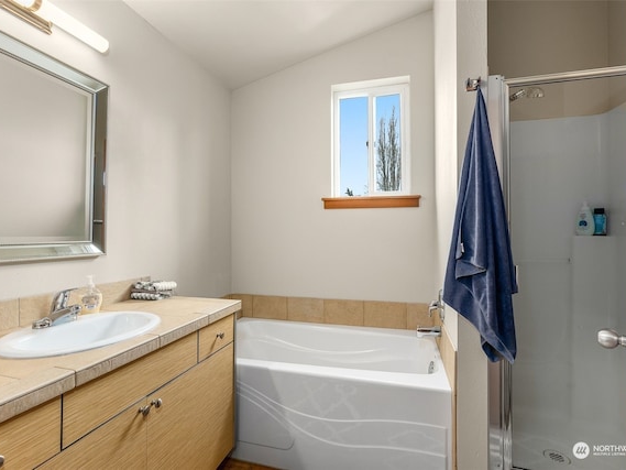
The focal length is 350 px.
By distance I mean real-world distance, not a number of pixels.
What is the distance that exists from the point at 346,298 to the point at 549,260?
1240 millimetres

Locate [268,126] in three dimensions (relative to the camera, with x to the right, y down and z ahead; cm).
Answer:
(-34, -83, 270)

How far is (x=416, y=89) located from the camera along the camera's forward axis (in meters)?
2.40

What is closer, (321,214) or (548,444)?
(548,444)

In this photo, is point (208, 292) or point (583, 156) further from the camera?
point (208, 292)

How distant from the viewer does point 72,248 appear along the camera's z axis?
1.48m

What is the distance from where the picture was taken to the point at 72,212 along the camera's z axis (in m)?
1.51

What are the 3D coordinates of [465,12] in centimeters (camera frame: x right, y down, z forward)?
(62, -90, 146)

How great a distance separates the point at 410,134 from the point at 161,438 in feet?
7.20

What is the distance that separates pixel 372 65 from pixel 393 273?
1.46 meters

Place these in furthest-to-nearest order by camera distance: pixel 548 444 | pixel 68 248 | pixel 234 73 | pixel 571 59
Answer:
1. pixel 234 73
2. pixel 571 59
3. pixel 548 444
4. pixel 68 248

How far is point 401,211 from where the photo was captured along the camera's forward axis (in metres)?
2.44

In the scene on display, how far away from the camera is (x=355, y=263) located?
253 cm

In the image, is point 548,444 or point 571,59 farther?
point 571,59

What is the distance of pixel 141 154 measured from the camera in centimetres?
187

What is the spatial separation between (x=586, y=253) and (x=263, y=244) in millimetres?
1995

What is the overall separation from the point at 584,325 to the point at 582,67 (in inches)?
58.0

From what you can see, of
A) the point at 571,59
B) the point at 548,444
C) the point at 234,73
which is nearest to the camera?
the point at 548,444

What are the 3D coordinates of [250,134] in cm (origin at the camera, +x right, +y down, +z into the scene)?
(-49, -78, 276)

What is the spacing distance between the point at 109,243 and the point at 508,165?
1862mm

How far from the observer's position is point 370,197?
2.47m

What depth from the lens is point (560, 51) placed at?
6.99 feet

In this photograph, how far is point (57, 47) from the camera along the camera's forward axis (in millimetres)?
1427
